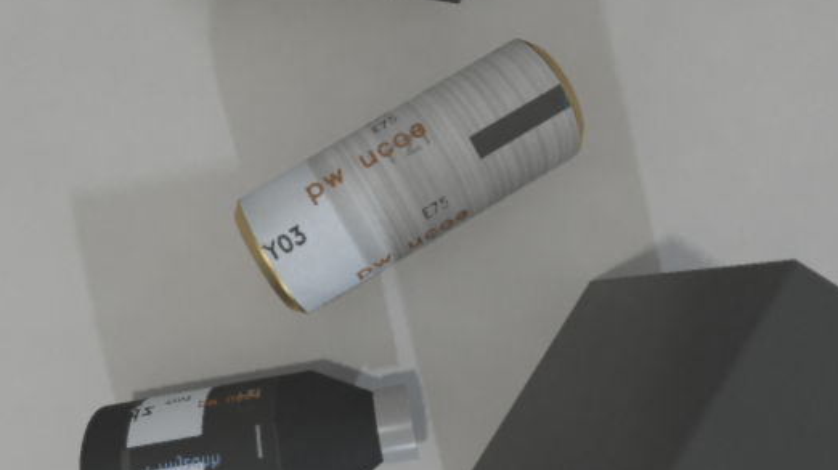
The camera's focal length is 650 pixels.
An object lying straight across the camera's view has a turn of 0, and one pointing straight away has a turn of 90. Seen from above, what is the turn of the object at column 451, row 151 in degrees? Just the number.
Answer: 31
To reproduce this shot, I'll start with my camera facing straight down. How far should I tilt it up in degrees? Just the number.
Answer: 6
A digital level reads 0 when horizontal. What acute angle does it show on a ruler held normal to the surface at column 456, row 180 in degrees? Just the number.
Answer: 59
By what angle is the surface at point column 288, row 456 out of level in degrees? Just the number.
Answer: 1
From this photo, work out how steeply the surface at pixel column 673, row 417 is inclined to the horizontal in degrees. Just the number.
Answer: 90
